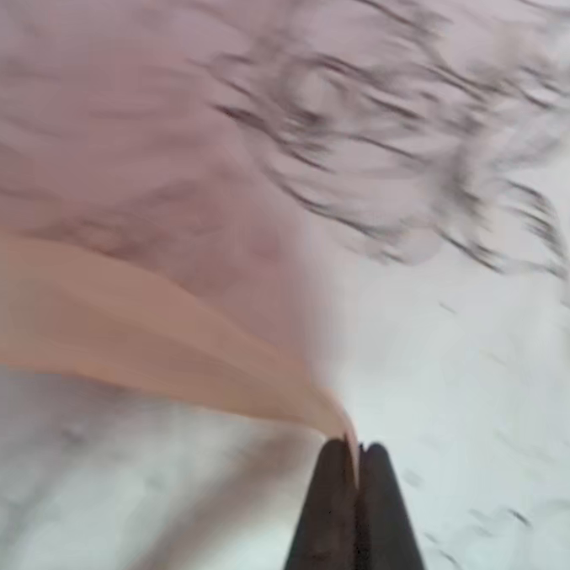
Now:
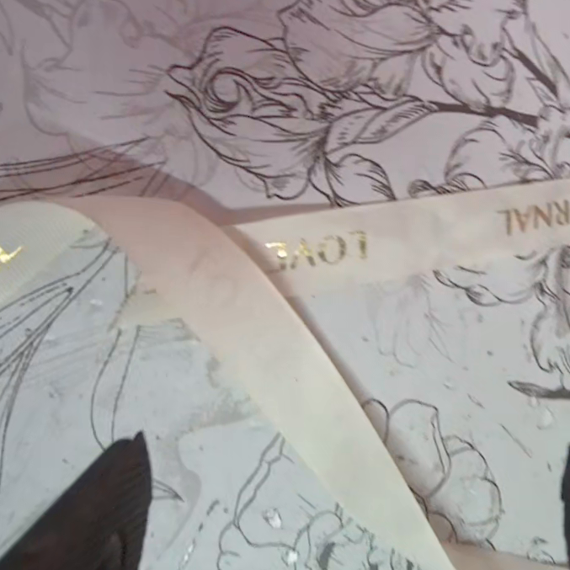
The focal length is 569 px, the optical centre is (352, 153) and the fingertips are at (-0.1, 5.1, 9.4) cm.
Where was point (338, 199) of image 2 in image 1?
[478, 250]
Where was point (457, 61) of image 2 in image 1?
out of view
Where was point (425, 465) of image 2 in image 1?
out of view
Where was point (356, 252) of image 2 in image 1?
[497, 322]
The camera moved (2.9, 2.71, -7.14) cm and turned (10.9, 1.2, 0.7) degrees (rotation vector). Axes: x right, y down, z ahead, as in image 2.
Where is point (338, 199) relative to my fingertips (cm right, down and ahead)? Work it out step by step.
Same point in image 1: (478, 250)
Lens distortion: small
With the camera's turn undone = (478, 250) rotated by (-10.9, -1.2, -0.7) degrees = (474, 364)
Disparity in y = 364 - 199 = 165 px
Pixels from centre = 364 - 153 = 211 px
Depth = (focal length * move down - pixels from centre * move ahead) / disparity = (569 * 2.71 - 211 * (-7.14)) / 165 = (1541.99 - (-1506.54)) / 165 = 3048.53 / 165 = 18.5 cm
Right of the camera = (x - centre x) * depth / focal length = (338 - 352) * 18.5 / 569 = -0.5 cm
Down from the camera = (y - centre y) * depth / focal length = (199 - 153) * 18.5 / 569 = 1.5 cm
From the fingertips = (right, down, depth) - fingertips = (-0.5, 1.5, 18.5) - (-0.1, 5.1, 9.4) = (-0.4, -3.6, 9.1) cm
If I closed now, would that point be between the fingertips? no
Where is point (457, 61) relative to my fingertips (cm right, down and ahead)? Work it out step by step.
Same point in image 1: out of view, so can't triangulate
Depth by eye ~ 20.3 cm
Right of the camera ~ 3.7 cm
Down from the camera ~ -3.1 cm
From the fingertips = (right, down, depth) - fingertips = (3.7, -3.1, 20.3) - (-0.1, 5.1, 9.4) = (3.8, -8.2, 10.9) cm
If I closed now, would that point be between the fingertips? no
